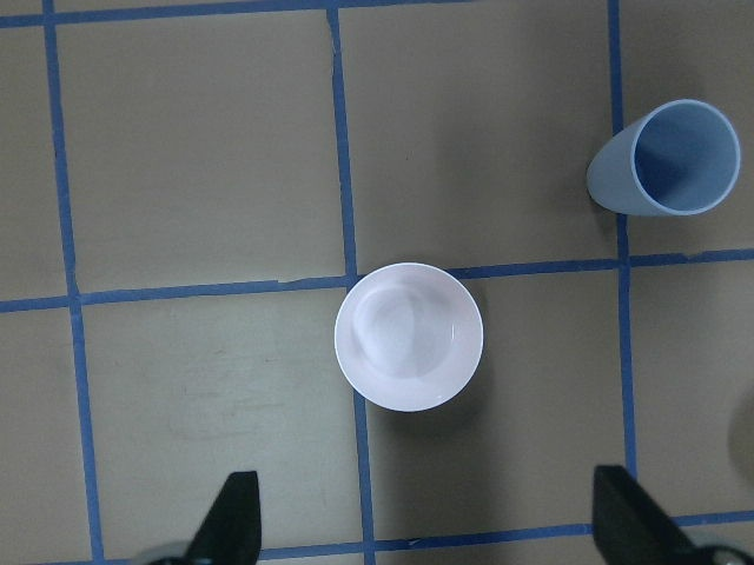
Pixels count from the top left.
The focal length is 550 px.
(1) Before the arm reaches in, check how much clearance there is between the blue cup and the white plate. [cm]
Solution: 12.9 centimeters
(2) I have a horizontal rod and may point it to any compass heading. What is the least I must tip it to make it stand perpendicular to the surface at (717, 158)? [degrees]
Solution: 10 deg
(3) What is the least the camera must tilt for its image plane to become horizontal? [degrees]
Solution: 3 deg
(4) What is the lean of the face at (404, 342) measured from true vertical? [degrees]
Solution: 88 deg
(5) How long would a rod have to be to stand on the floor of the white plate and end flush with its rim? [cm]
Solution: 4.1 centimeters
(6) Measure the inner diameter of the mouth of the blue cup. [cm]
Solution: 7.4 centimeters
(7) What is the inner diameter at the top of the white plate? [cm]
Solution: 11.3 centimeters
